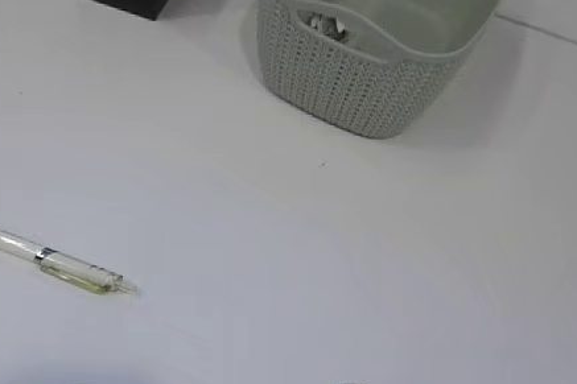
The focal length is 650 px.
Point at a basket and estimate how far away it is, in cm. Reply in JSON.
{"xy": [361, 52], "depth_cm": 42.2}
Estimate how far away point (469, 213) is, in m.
0.463
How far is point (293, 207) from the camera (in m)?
0.447
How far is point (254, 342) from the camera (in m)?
0.389
